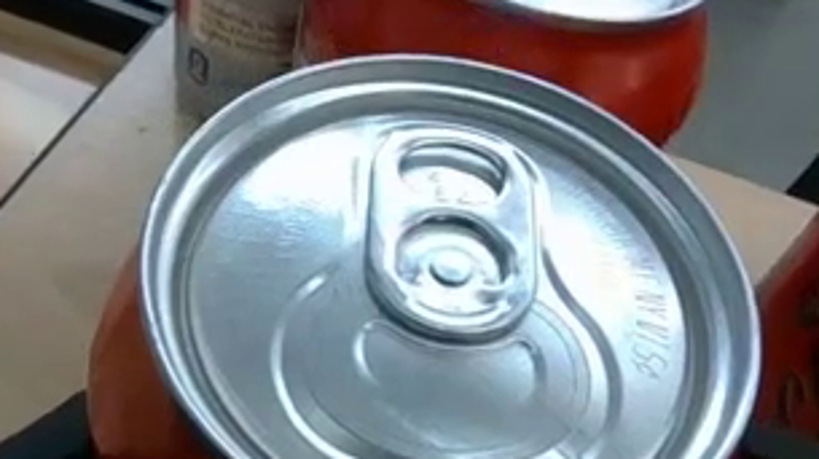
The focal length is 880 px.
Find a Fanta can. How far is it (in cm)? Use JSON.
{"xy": [414, 430], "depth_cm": 7.0}
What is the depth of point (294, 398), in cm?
7.1
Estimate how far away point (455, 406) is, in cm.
7.2
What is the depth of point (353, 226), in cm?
8.1
